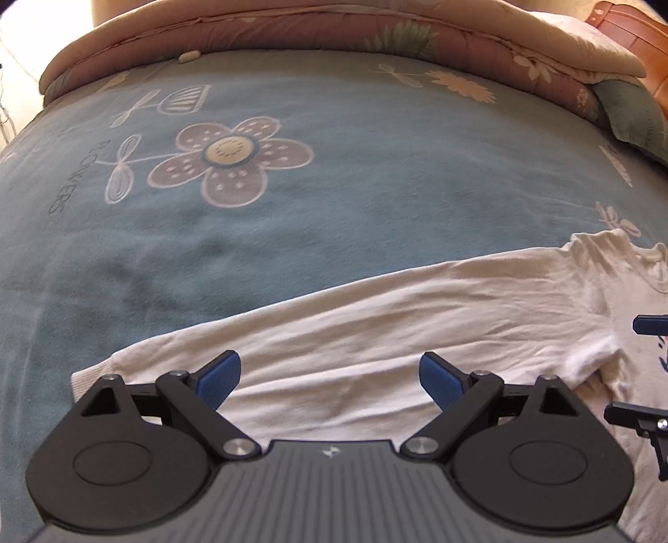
Measure how far point (122, 408) and point (410, 313) are from each other. (Unit: mm) -> Approximately 178 mm.
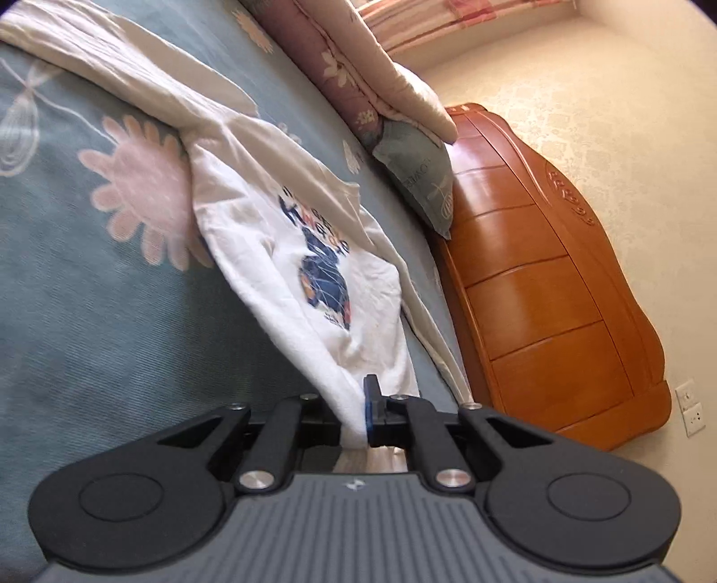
Measure how far point (152, 157) and point (372, 17) are from each other. (Unit: mm) -> Approximately 2335 mm.
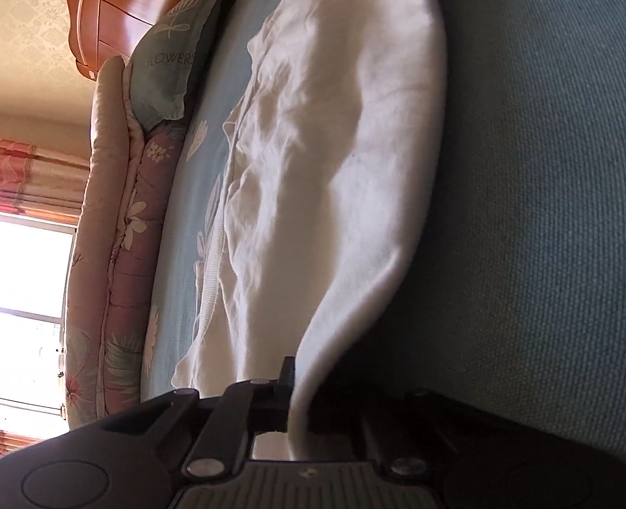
Measure how far point (194, 410) and point (362, 212) are from each other. (Unit: mm) -> Approximately 86 mm.
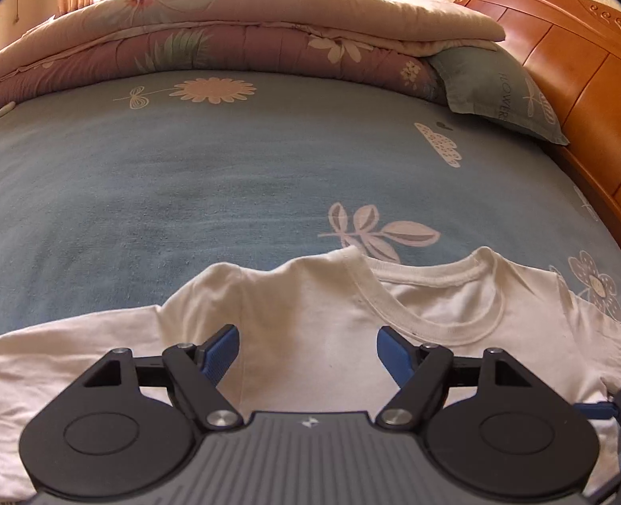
Measure how far point (455, 240) and point (404, 237) are from each other. (Unit: mm) -> Approximately 62 mm.
